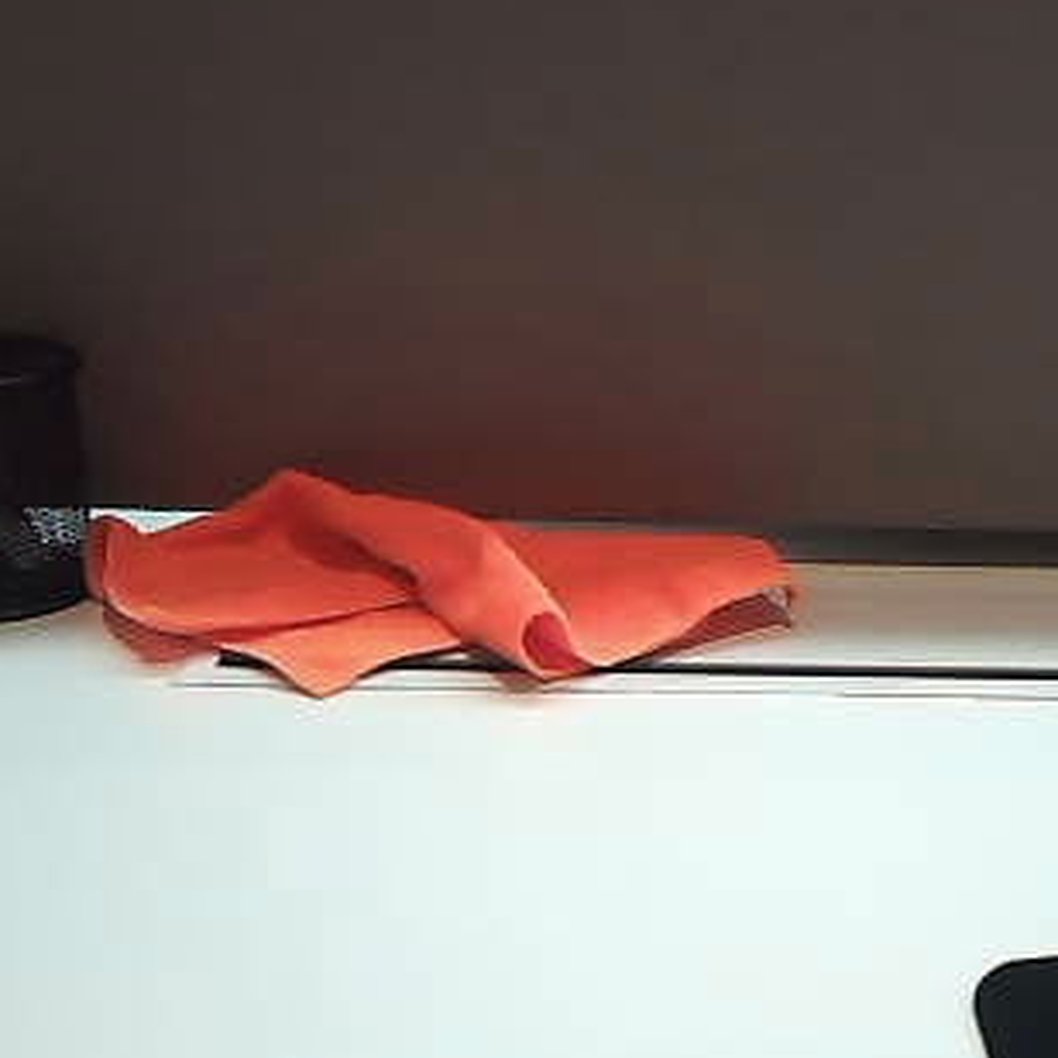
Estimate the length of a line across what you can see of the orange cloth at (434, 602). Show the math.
True size ≈ 26.4 cm
Opposite edges: (87, 551), (713, 643)
Size in the image = √((713 - 87)² + (643 - 551)²) = 633 px
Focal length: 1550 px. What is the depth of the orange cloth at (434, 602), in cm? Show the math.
Depth = focal length × true size / size in the image = 1550 × 26.4 / 633 = 64.6 cm
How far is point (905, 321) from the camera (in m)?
0.683
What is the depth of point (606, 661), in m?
0.606
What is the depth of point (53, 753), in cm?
53.5
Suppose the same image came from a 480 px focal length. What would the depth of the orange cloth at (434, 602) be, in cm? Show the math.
Depth = focal length × true size / size in the image = 480 × 26.4 / 633 = 20.0 cm
